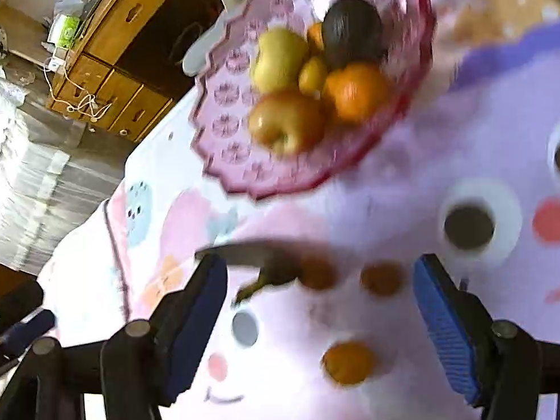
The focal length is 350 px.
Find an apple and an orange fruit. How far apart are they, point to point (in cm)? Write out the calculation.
Apple: at (285, 122), depth ≈ 28.0 cm
Orange fruit: at (357, 88), depth ≈ 26.0 cm
Offset across the image ≈ 6.2 cm
Depth offset = 28.0 − 26.0 = 2.0 cm
Distance = √(offset across the image² + depth offset²) = √(6.2² + 2.0²) = 6.5 cm
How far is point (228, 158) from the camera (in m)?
0.34
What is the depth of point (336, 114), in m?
0.30
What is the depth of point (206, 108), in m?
0.38
